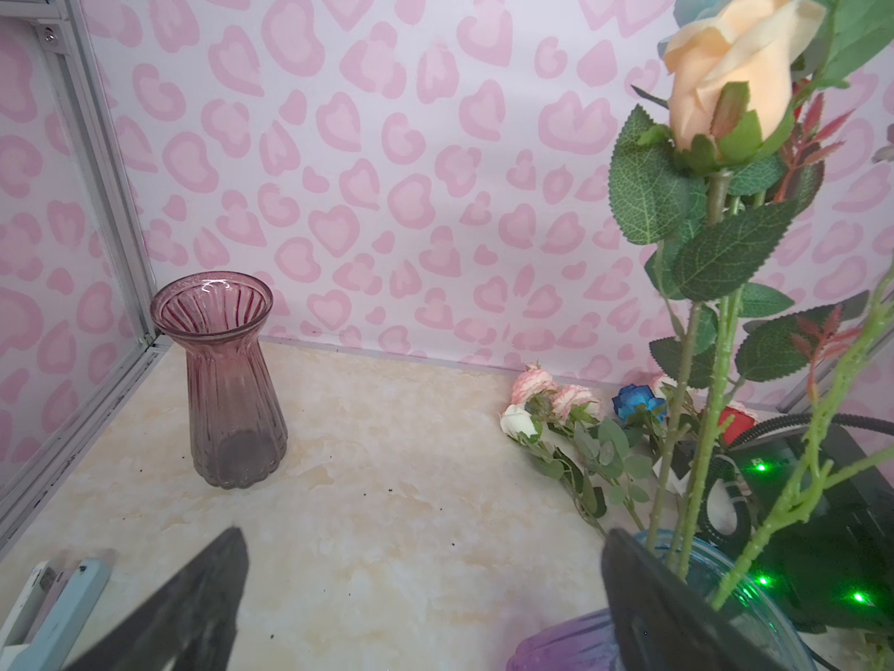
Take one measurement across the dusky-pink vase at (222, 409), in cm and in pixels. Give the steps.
Real size ≈ 22.4 cm
Edges: (208, 272), (231, 488)
Size in the image = sqrt((231 - 208)^2 + (488 - 272)^2) = 217 px
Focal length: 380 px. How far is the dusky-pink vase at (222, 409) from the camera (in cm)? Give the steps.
Depth = focal length * real size / size in the image = 380 * 22.4 / 217 = 39.2 cm
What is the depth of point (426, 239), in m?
0.56
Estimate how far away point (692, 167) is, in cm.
16.6
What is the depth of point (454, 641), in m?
0.36
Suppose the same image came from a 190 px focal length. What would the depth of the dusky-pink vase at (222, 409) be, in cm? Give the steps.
Depth = focal length * real size / size in the image = 190 * 22.4 / 217 = 19.6 cm
